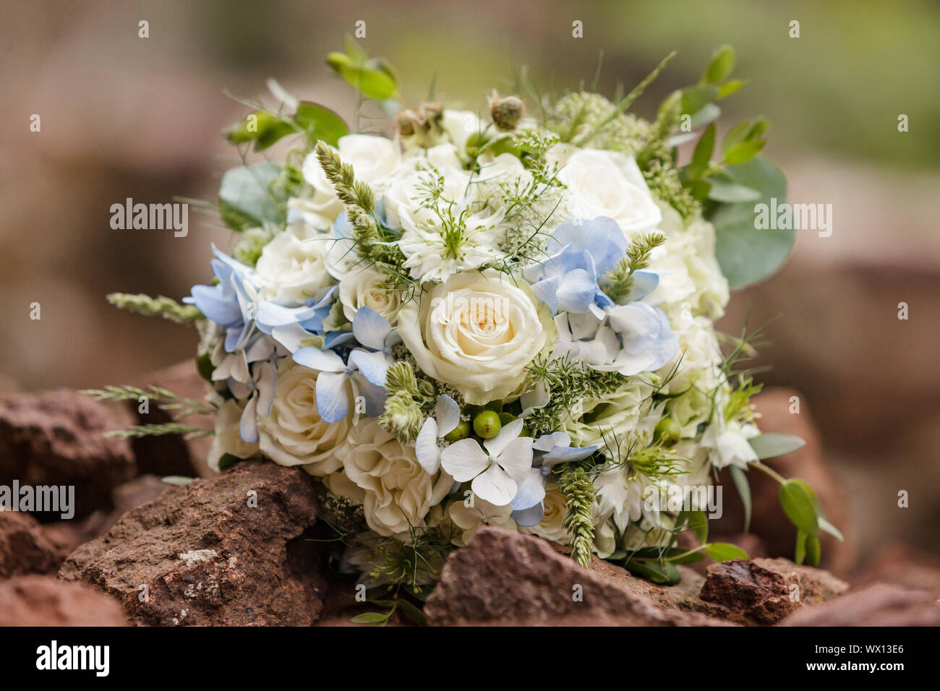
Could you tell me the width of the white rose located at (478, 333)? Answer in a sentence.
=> Measured across, the white rose located at (478, 333) comes to 56 mm.
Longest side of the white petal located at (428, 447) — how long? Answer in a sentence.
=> The physical length of the white petal located at (428, 447) comes to roughly 20 mm.
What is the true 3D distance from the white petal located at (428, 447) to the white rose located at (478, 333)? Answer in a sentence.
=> A string stretched from the white petal located at (428, 447) to the white rose located at (478, 333) would measure 44 mm.
